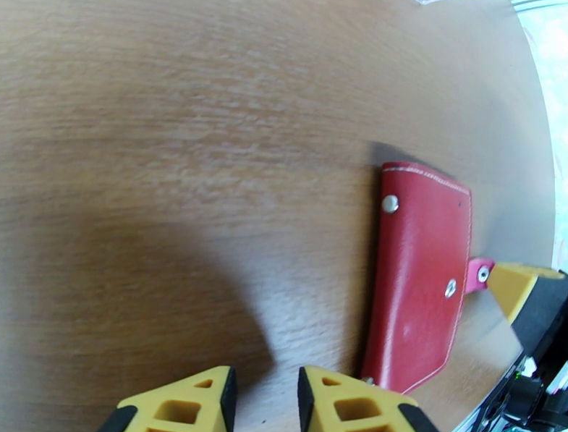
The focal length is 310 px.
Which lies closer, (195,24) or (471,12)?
(195,24)

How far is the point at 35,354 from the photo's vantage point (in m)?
0.058

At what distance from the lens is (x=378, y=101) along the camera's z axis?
0.380 ft

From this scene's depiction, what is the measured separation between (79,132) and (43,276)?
0.133 ft

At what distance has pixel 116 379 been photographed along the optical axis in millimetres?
71

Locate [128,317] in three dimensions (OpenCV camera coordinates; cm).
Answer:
(-4.3, 2.8, 7.4)

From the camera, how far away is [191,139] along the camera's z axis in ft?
0.267

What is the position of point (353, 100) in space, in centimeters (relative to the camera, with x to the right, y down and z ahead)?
(2.7, -4.4, 10.9)

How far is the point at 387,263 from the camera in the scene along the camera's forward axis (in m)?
0.109

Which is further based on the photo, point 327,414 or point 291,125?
point 291,125

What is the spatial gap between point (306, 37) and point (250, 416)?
0.141m

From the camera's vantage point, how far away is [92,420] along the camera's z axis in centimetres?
6.6

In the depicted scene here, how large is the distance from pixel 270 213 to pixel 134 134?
0.047 meters

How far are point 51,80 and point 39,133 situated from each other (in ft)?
0.052

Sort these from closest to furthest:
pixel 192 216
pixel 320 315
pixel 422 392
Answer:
pixel 192 216
pixel 320 315
pixel 422 392

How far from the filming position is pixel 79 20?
0.060 metres

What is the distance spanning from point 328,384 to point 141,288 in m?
0.059

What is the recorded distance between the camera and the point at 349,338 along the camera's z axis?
0.113m

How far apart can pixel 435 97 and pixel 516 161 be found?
15.3cm

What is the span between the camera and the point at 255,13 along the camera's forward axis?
0.288ft

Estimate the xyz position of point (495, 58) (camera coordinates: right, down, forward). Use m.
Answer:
(0.202, -0.149, 0.200)

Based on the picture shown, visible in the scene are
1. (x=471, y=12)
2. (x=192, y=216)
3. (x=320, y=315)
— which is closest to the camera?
(x=192, y=216)

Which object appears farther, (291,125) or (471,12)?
(471,12)
